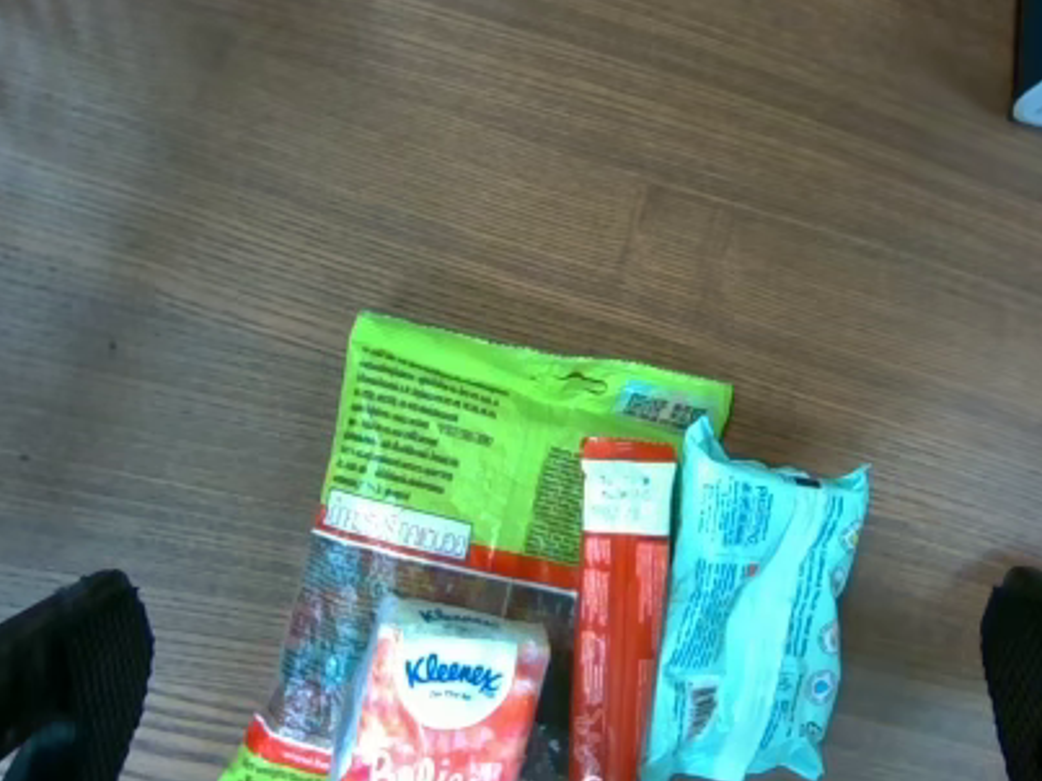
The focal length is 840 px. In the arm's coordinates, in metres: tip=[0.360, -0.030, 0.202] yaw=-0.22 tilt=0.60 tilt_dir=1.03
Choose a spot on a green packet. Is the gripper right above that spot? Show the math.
Green packet: pixel (469, 412)
Where the gripper would land: (444, 481)
Offset right in the picture ≈ 0.008 m
Offset up in the picture ≈ 0.023 m
Picture right, in the arm's axes = (cos(yaw), sin(yaw)) = (cos(-0.22), sin(-0.22)) = (0.976, -0.218)
Picture up, in the arm's axes = (-sin(yaw), cos(yaw)) = (0.218, 0.976)
Move = offset right × picture right + offset up × picture up = 0.008 × (0.976, -0.218) + 0.023 × (0.218, 0.976) = (0.013, 0.021) m
Goal = tip + move = (0.360, -0.030) + (0.013, 0.021) = (0.373, -0.009) m
Length of the move = √(0.013² + 0.021²) = 0.025 m
Lined up (within 0.02 m)? 0.025 ≥ 0.02, so no
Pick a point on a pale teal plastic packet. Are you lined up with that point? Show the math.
Pale teal plastic packet: pixel (766, 521)
Where the gripper would land: (444, 481)
Offset right in the picture ≈ 0.110 m
Offset up in the picture ≈ -0.013 m
Picture right, in the arm's axes = (cos(yaw), sin(yaw)) = (cos(-0.22), sin(-0.22)) = (0.976, -0.218)
Picture up, in the arm's axes = (-sin(yaw), cos(yaw)) = (0.218, 0.976)
Move = offset right × picture right + offset up × picture up = 0.110 × (0.976, -0.218) + (-0.013) × (0.218, 0.976) = (0.105, -0.037) m
Goal = tip + move = (0.360, -0.030) + (0.105, -0.037) = (0.465, -0.067) m
Length of the move = √(0.105² + (-0.037)²) = 0.111 m
Lined up (within 0.02 m)? 0.111 ≥ 0.02, so no
